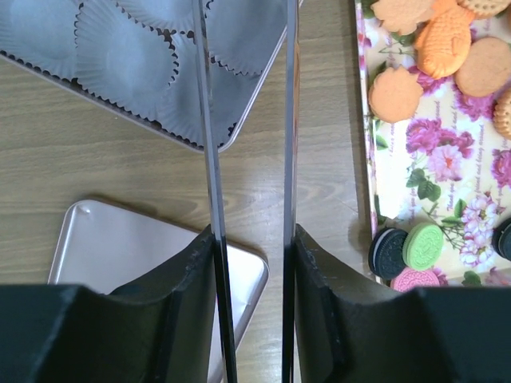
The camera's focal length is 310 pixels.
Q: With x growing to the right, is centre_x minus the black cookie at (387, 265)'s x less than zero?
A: yes
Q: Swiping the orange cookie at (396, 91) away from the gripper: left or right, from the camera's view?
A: right
